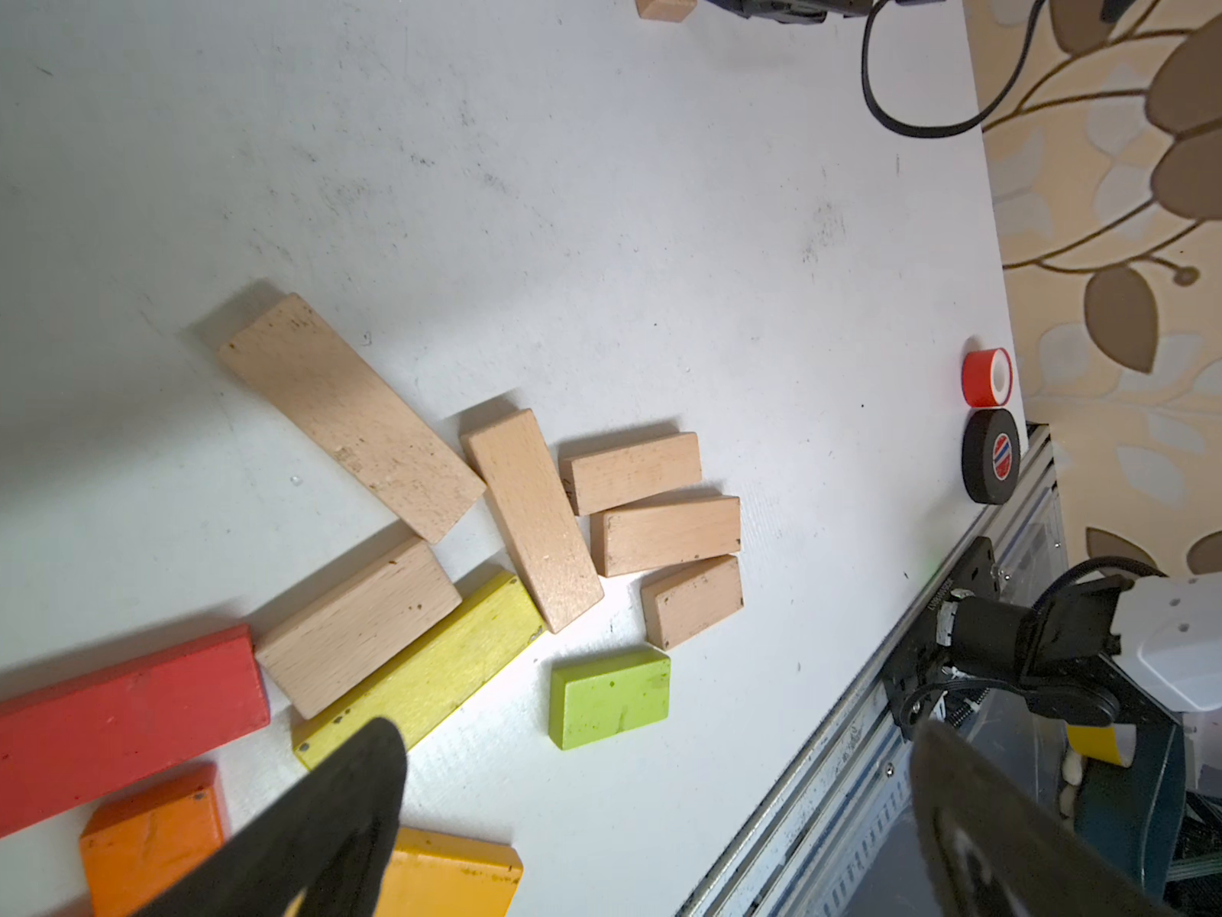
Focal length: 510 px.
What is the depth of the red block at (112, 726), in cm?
13.7
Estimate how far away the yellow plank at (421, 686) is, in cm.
19.4
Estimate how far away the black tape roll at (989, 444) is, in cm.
45.0
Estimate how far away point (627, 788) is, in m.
0.26
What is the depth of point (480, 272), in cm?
21.4
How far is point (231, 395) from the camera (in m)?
0.17
